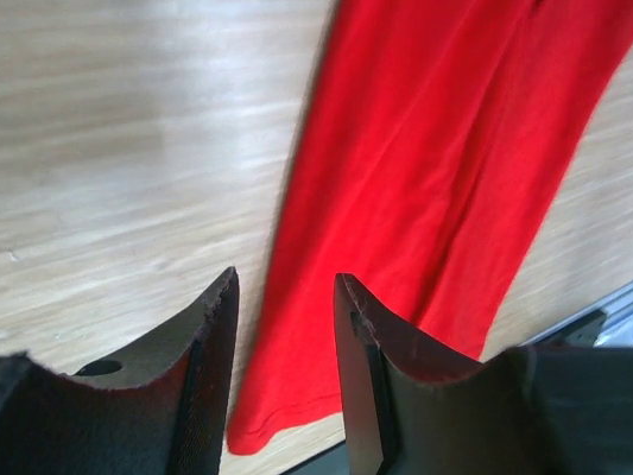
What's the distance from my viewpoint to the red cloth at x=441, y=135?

26.2 centimetres.

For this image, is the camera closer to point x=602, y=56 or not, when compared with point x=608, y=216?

Yep.

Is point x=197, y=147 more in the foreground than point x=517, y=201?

Yep.

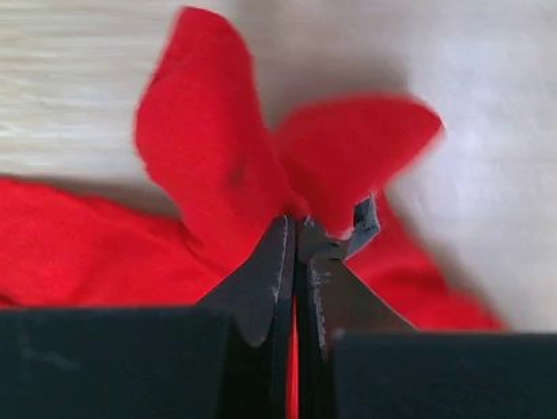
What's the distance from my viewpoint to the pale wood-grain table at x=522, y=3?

22.1 centimetres.

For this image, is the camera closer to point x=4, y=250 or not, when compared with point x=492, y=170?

Nope.

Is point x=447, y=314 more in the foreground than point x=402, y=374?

Nope.

